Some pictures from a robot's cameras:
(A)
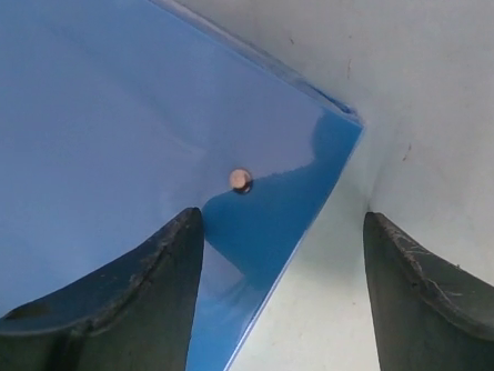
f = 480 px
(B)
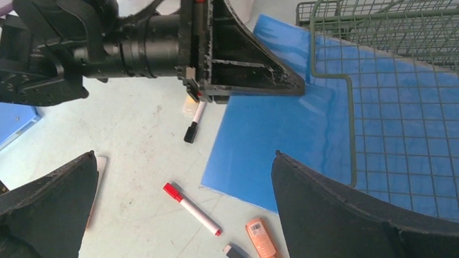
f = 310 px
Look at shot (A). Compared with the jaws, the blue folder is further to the left in the image.
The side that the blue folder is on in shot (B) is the right.
